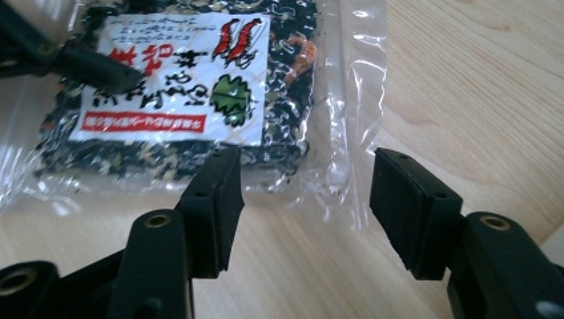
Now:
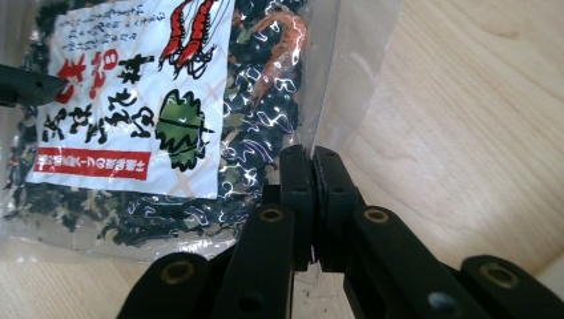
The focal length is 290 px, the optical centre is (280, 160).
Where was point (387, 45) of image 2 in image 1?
[403, 37]
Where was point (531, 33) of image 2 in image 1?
[520, 27]
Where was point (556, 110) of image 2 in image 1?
[554, 83]
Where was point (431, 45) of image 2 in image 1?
[439, 36]
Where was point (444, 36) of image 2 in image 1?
[449, 30]
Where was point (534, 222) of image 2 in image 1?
[554, 176]
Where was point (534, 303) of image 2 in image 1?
on the gripper
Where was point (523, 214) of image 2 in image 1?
[543, 169]
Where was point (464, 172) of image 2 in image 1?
[483, 133]
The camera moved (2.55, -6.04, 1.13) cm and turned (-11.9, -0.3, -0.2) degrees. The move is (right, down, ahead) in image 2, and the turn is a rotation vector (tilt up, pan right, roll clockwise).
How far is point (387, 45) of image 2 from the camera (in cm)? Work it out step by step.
Same point in image 1: (403, 37)
Lens distortion: small
Without the rotation = (403, 37) rotated by (11.9, 0.3, 0.2) degrees = (421, -42)
Disparity in y = -42 - 45 = -87 px
Pixels from centre = -42 - 160 = -202 px
Depth = (focal length * move down - pixels from centre * move ahead) / disparity = (290 * (-6.04) - (-202) * 1.13) / (-87) = (-1751.6 - (-228.26)) / (-87) = -1523.34 / (-87) = 17.5 cm
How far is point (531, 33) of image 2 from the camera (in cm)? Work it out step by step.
Same point in image 1: (520, 27)
Lens distortion: small
Without the rotation = (520, 27) rotated by (11.9, 0.3, 0.2) degrees = (555, -55)
Disparity in y = -55 - 33 = -88 px
Pixels from centre = -55 - 160 = -215 px
Depth = (focal length * move down - pixels from centre * move ahead) / disparity = (290 * (-6.04) - (-215) * 1.13) / (-88) = (-1751.6 - (-242.95)) / (-88) = -1508.65 / (-88) = 17.1 cm
